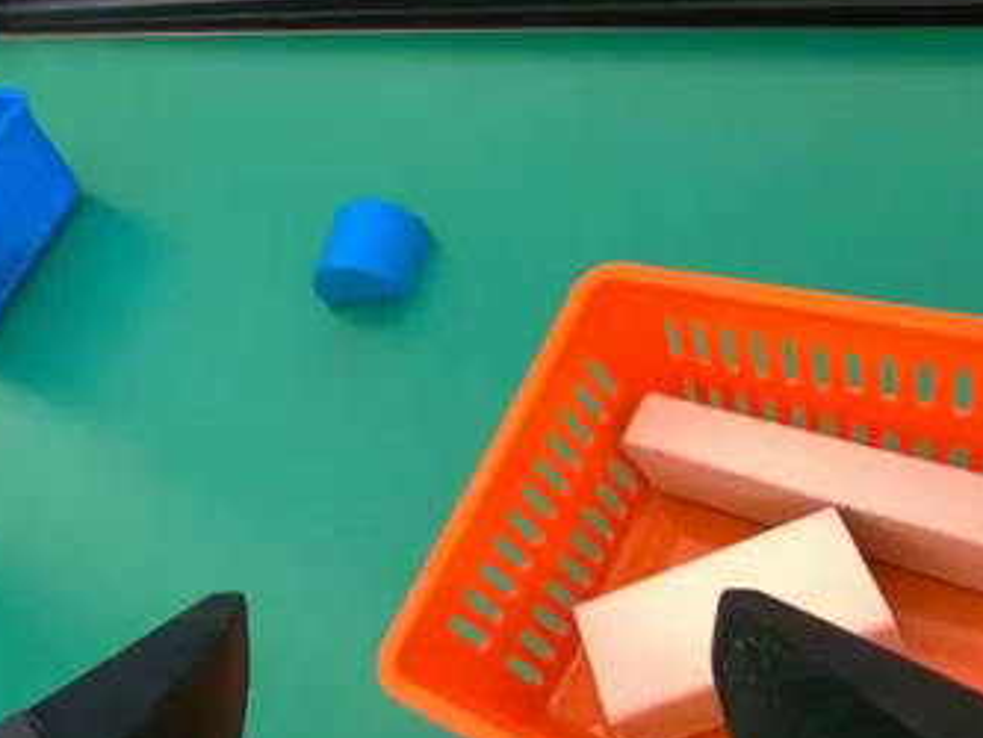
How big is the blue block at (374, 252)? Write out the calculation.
Physical span ≈ 3.6 cm
Opposite edges: (358, 302), (390, 204)
Span in the image = √((390 − 358)² + (302 − 204)²) = 103 px
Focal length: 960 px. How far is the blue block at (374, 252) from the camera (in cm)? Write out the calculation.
Distance from the camera = focal length × physical span / span in the image = 960 × 3.6 / 103 = 33.6 cm
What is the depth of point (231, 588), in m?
0.311
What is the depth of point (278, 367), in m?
0.349
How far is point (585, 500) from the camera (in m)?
0.231
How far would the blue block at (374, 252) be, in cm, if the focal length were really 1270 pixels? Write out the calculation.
Distance from the camera = focal length × physical span / span in the image = 1270 × 3.6 / 103 = 44.4 cm
